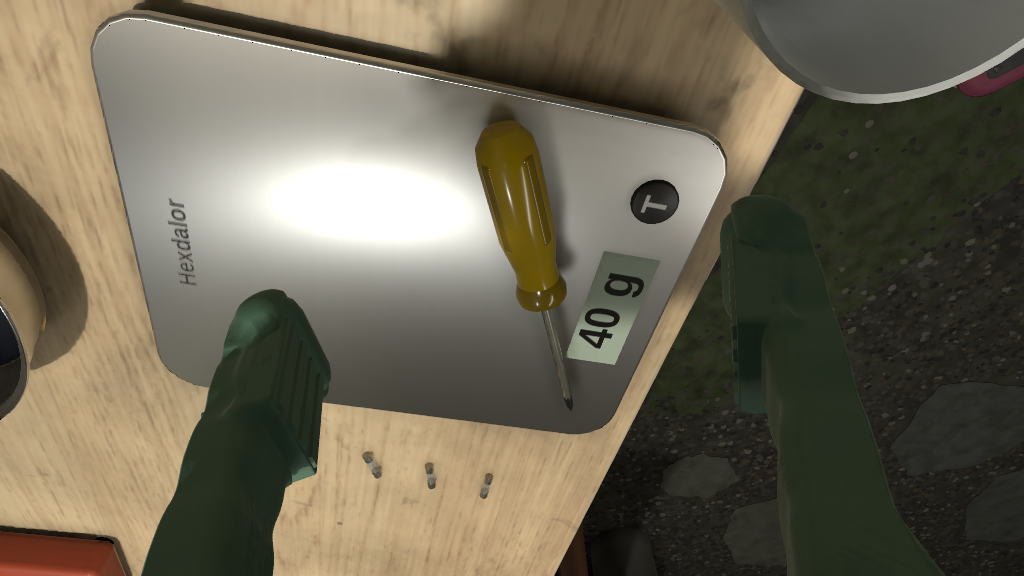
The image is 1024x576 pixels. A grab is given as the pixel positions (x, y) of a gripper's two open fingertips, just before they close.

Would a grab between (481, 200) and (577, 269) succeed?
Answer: No

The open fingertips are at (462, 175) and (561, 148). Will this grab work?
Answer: Yes

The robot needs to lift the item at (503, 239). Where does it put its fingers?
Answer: [[466, 223], [582, 200]]

